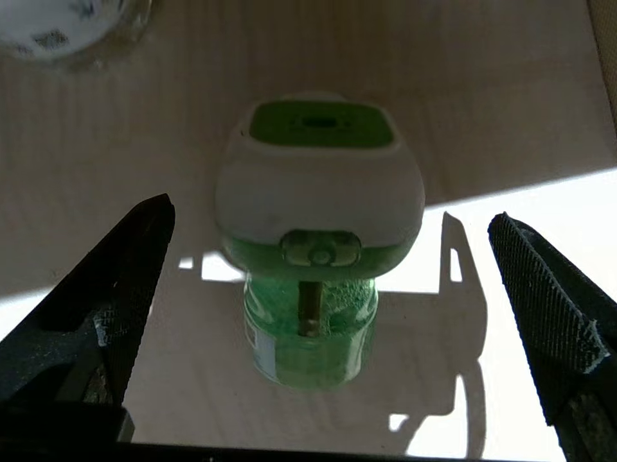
Operator: What's the depth to the spot at x=612, y=27?
(A) 17 cm (B) 43 cm (C) 27 cm
Robot: A
Operator: Is it more than 10 cm from the camera to the spot at x=477, y=126?
(A) Yes (B) No
Robot: A
Operator: If you measured from the camera, would the spot at x=404, y=93 or the spot at x=141, y=292 be closer?
(A) the spot at x=141, y=292 (B) the spot at x=404, y=93
Robot: A
Operator: Tell me the distance from the viewpoint to the spot at x=501, y=400.
(A) 10 cm (B) 18 cm
Robot: B
Operator: Give the depth of the spot at x=139, y=45 relative to the camera.
(A) 8 cm (B) 4 cm (C) 2 cm (D) 17 cm
Robot: D
